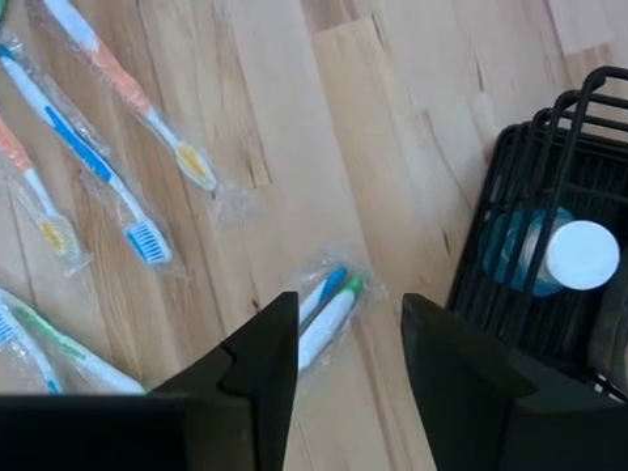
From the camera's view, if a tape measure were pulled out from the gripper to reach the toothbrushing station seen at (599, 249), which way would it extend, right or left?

right

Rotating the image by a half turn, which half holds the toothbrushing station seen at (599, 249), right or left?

left

